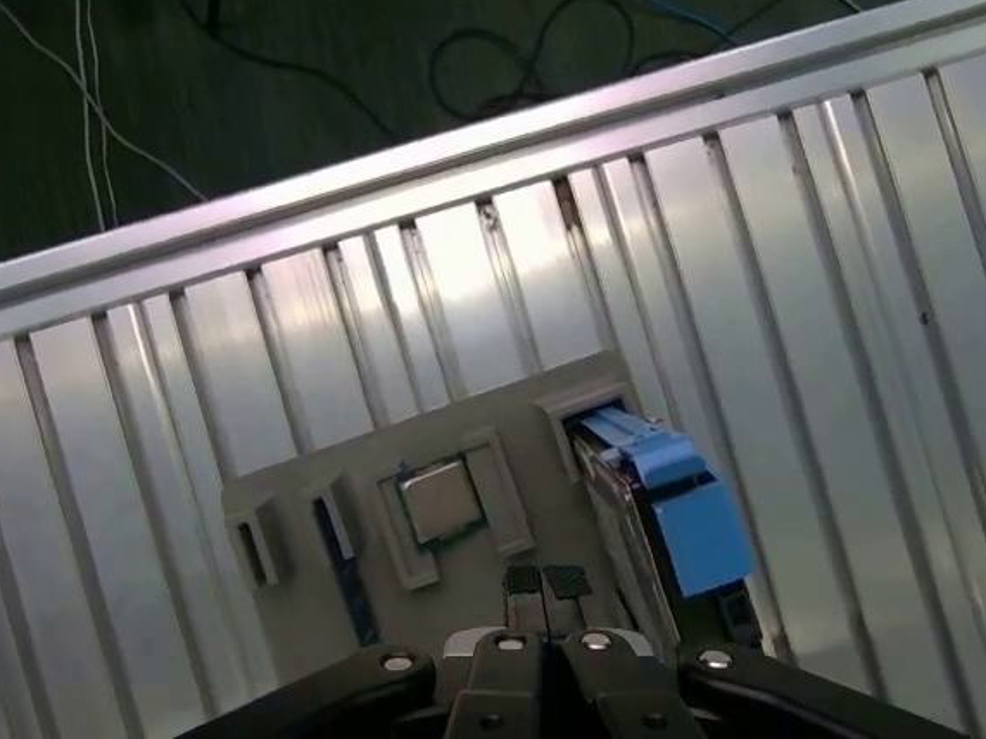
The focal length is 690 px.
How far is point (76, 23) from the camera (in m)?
1.183
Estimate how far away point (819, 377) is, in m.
0.345
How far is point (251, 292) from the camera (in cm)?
34.1
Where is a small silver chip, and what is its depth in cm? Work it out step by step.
Position in the image: (441, 501)
Endpoints: (427, 468), (453, 535)
Span in pixels = √((453 - 427)² + (535 - 468)²) = 72 px
Actual span ≈ 3.4 cm
Distance from the camera = focal length × actual span / span in pixels = 690 × 3.4 / 72 = 32.6 cm
